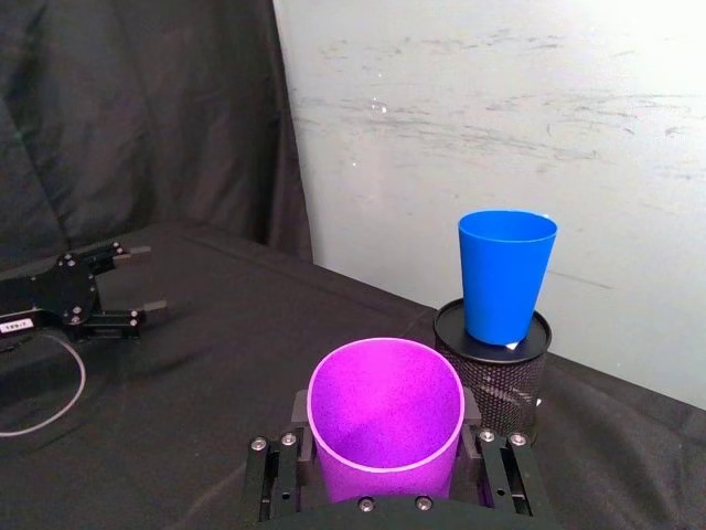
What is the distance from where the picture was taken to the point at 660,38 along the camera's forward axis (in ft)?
1.612

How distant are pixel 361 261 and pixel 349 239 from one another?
0.058 m

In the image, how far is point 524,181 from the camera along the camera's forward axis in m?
0.664

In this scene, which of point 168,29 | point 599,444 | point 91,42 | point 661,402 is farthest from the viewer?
point 168,29

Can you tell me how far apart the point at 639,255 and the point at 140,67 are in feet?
2.789

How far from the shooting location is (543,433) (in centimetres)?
34.9

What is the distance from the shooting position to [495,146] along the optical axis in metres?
0.676

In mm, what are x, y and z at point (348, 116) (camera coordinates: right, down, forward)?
(-8, -299, 871)

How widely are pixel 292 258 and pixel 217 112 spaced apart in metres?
0.385

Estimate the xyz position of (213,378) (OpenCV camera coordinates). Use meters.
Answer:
(-0.138, 0.112, 0.432)

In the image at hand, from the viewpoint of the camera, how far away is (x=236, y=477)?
0.329 m

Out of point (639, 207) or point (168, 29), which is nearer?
point (639, 207)

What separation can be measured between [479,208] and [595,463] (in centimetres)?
48.3

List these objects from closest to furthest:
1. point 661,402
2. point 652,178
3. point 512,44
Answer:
point 661,402 → point 652,178 → point 512,44

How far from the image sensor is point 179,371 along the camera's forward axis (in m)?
0.444

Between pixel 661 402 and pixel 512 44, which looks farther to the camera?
pixel 512 44

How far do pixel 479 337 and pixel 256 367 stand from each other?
0.783 feet

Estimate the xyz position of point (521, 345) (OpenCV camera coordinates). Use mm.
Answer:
(118, 55, 302)

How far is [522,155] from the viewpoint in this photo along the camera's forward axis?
65.2 centimetres

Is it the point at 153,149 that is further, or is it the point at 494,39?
the point at 153,149

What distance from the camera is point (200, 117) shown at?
0.835 m

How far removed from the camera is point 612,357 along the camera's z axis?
668 mm

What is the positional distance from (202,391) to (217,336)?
3.57 inches
